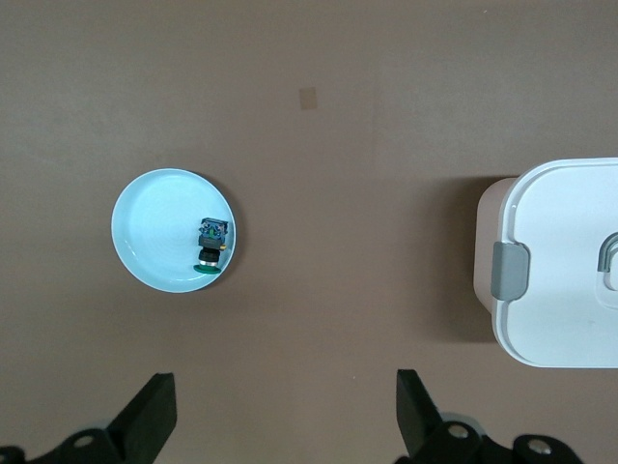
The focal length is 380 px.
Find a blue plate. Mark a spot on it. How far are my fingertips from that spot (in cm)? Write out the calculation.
Where the fingertips would meet: at (288, 377), depth ≈ 16.4 cm
Blue plate: at (159, 210), depth ≈ 56.1 cm
Forward = object depth − fingertip depth = 56.1 − 16.4 = 39.7 cm
Right of the fingertips ≈ -21.8 cm
Down from the fingertips ≈ -10.1 cm
Total distance = √(forward² + right² + down²) = √(39.7² + (-21.8)² + (-10.1)²) = 46.4 cm
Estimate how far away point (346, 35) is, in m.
0.512
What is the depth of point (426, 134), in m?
0.531
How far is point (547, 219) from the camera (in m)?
0.391
